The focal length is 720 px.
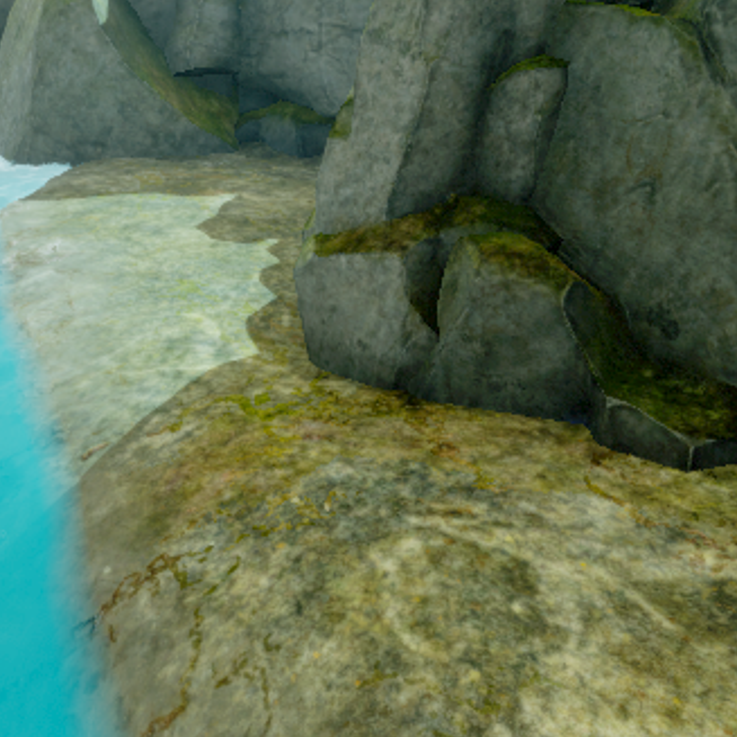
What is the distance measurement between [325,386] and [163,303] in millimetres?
3703

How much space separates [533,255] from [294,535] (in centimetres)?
342

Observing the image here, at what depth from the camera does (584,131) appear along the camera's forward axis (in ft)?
24.0

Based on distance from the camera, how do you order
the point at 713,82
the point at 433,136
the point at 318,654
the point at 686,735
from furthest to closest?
the point at 433,136, the point at 713,82, the point at 318,654, the point at 686,735

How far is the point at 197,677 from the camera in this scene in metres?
4.96

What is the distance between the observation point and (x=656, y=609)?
5033 mm

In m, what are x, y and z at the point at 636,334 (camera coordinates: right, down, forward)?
(2.45, -0.37, 7.26)

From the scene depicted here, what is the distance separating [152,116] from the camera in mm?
20403

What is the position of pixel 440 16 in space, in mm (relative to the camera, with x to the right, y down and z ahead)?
(724, -3576, 7092)

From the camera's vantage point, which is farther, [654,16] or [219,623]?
[654,16]

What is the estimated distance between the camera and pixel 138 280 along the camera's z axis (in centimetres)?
1135

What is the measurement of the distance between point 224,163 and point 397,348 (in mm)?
14590

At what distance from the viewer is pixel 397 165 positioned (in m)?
7.72

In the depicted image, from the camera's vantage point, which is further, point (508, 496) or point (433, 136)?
point (433, 136)

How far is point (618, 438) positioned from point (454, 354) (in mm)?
1621

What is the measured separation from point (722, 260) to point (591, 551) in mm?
2860

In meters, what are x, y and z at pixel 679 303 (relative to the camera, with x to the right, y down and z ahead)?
(2.72, -0.64, 6.97)

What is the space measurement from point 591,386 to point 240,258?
295 inches

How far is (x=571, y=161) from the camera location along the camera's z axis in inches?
294

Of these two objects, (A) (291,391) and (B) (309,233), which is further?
(B) (309,233)

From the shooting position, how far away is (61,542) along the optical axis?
6.42 metres

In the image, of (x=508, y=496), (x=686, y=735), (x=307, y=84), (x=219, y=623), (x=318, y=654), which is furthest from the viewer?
(x=307, y=84)

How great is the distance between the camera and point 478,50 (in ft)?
24.1
